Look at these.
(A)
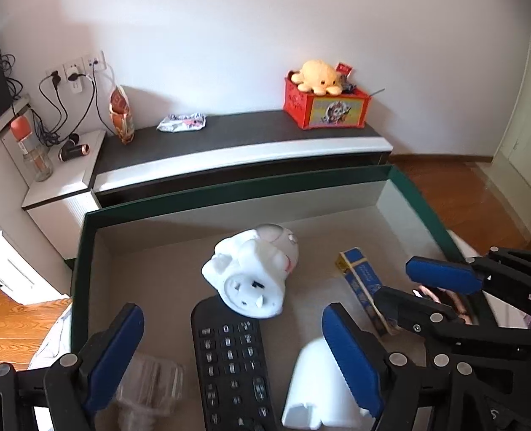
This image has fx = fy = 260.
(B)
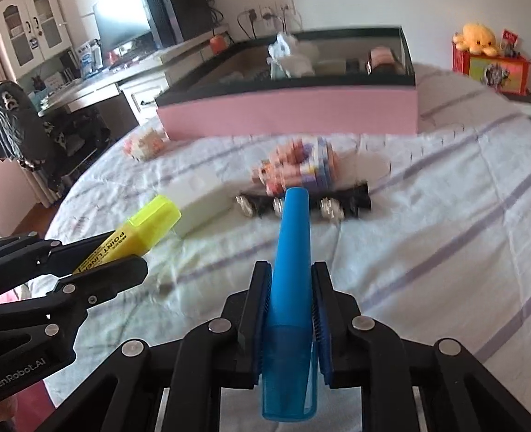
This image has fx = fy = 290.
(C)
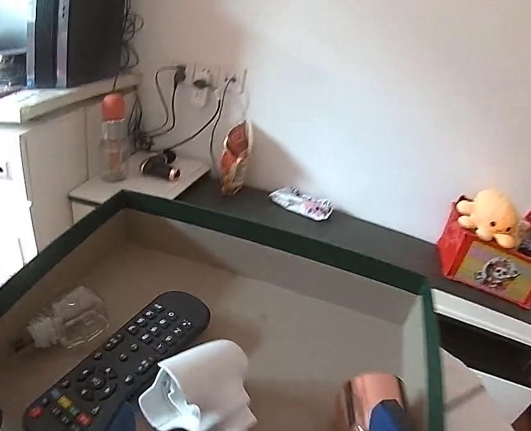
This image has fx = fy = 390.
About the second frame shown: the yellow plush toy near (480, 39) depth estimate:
27.2 in
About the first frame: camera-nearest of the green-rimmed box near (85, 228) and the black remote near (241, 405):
The black remote
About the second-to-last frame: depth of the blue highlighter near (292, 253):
4.2 in
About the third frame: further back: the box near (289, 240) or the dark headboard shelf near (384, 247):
The dark headboard shelf
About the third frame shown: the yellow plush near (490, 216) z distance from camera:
36.9 in
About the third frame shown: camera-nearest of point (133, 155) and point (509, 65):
Point (509, 65)
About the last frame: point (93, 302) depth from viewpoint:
9.8 in
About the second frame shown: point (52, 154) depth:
53.7 in
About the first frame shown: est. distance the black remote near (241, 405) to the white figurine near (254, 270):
3.2 in
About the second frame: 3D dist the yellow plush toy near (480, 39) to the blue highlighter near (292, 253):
46.8 in
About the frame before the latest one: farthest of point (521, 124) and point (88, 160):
Point (88, 160)
